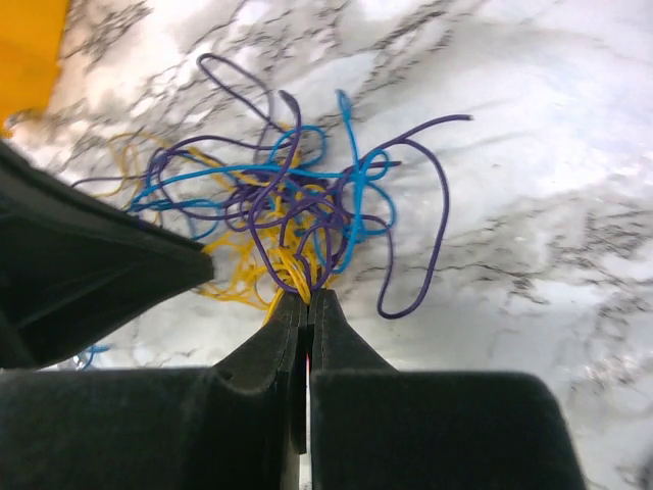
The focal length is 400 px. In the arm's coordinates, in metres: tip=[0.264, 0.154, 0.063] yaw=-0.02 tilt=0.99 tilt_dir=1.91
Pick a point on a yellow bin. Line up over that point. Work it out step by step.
Yellow bin: pixel (31, 22)
Going straight down, the gripper lands at: (363, 290)
Gap right in the image ≈ -0.228 m
Gap up in the image ≈ 0.177 m
Image right, in the arm's axes = (cos(yaw), sin(yaw)) = (cos(-0.02), sin(-0.02)) = (1.000, -0.020)
Image up, in the arm's axes = (-sin(yaw), cos(yaw)) = (0.020, 1.000)
Move = gap right × image right + gap up × image up = -0.228 × (1.000, -0.020) + 0.177 × (0.020, 1.000) = (-0.224, 0.182) m
Target = tip + move = (0.264, 0.154) + (-0.224, 0.182) = (0.040, 0.336) m
Length of the move = √((-0.224)² + 0.182²) = 0.289 m
Lined up before moving (within 0.02 m)? 0.289 ≥ 0.02, so no
